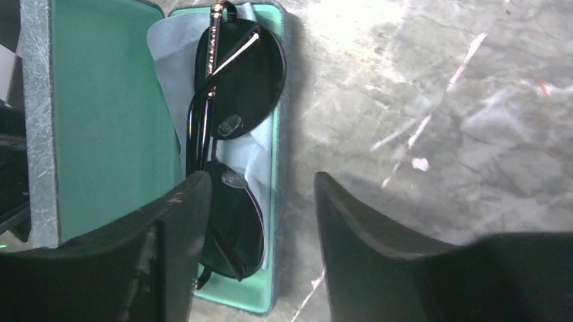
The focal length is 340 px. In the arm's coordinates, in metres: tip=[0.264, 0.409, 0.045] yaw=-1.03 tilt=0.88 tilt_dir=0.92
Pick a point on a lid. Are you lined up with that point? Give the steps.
Lid: at (86, 106)
Going straight down, the gripper lands at: (276, 170)
Gap right in the picture ≈ -0.064 m
Gap up in the picture ≈ 0.031 m
Picture right, in the arm's axes = (cos(yaw), sin(yaw)) = (cos(-1.03), sin(-1.03)) = (0.515, -0.857)
Picture up, in the arm's axes = (-sin(yaw), cos(yaw)) = (0.857, 0.515)
Move = gap right · picture right + gap up · picture up = -0.064 · (0.515, -0.857) + 0.031 · (0.857, 0.515) = (-0.006, 0.071) m
Goal = tip + move = (0.264, 0.409) + (-0.006, 0.071) = (0.258, 0.480) m
Distance to move = √((-0.006)² + 0.071²) = 0.071 m
Lined up (within 0.02 m)? 0.071 ≥ 0.02, so no
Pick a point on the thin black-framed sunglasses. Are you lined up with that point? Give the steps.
Thin black-framed sunglasses: at (236, 106)
Going straight down, the gripper lands at: (276, 170)
Gap right in the picture ≈ -0.016 m
Gap up in the picture ≈ 0.032 m
Picture right, in the arm's axes = (cos(yaw), sin(yaw)) = (cos(-1.03), sin(-1.03)) = (0.515, -0.857)
Picture up, in the arm's axes = (-sin(yaw), cos(yaw)) = (0.857, 0.515)
Move = gap right · picture right + gap up · picture up = -0.016 · (0.515, -0.857) + 0.032 · (0.857, 0.515) = (0.019, 0.030) m
Goal = tip + move = (0.264, 0.409) + (0.019, 0.030) = (0.283, 0.439) m
Distance to move = √(0.019² + 0.030²) = 0.036 m
Lined up (within 0.02 m)? 0.036 ≥ 0.02, so no
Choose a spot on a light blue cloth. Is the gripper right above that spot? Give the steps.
Light blue cloth: at (171, 59)
Going straight down, the gripper lands at: (276, 170)
Gap right in the picture ≈ -0.046 m
Gap up in the picture ≈ 0.055 m
Picture right, in the arm's axes = (cos(yaw), sin(yaw)) = (cos(-1.03), sin(-1.03)) = (0.515, -0.857)
Picture up, in the arm's axes = (-sin(yaw), cos(yaw)) = (0.857, 0.515)
Move = gap right · picture right + gap up · picture up = -0.046 · (0.515, -0.857) + 0.055 · (0.857, 0.515) = (0.023, 0.068) m
Goal = tip + move = (0.264, 0.409) + (0.023, 0.068) = (0.287, 0.477) m
Distance to move = √(0.023² + 0.068²) = 0.072 m
Lined up (within 0.02 m)? 0.072 ≥ 0.02, so no
